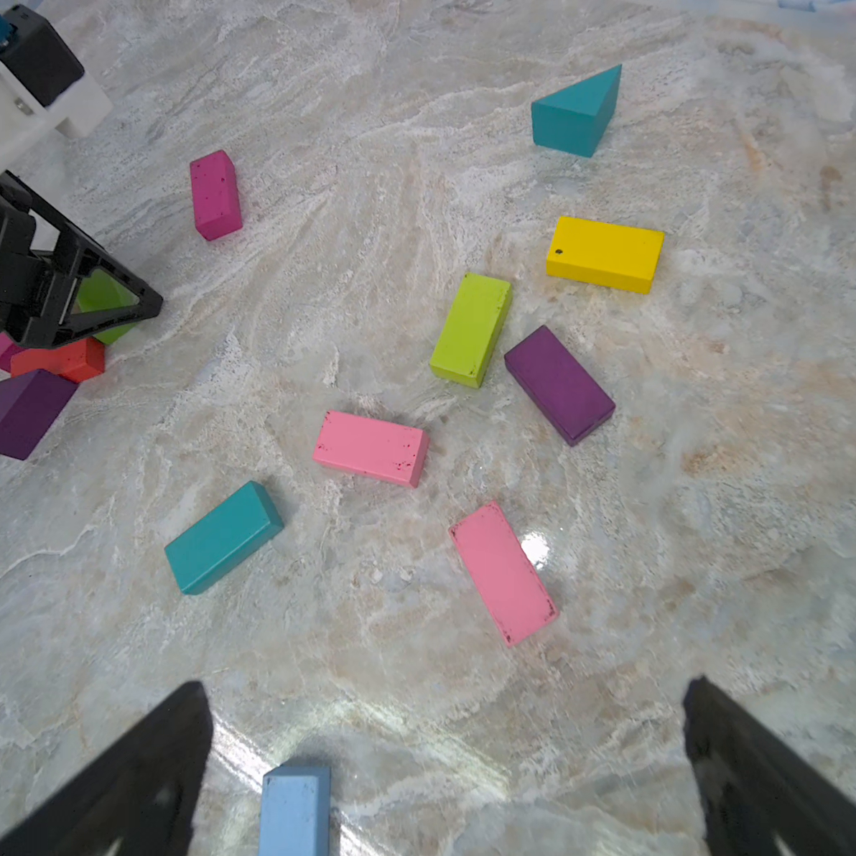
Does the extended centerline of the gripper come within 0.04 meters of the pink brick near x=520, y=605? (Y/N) N
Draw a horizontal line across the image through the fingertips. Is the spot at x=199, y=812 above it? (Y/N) N
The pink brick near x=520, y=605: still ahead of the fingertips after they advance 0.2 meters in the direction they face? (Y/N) N
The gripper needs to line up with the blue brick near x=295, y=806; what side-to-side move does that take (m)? left by 0.074 meters
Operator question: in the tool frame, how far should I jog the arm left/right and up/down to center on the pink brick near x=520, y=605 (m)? right by 0.030 meters, down by 0.084 meters
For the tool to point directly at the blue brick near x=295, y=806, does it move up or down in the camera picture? down
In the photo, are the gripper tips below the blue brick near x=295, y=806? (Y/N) N
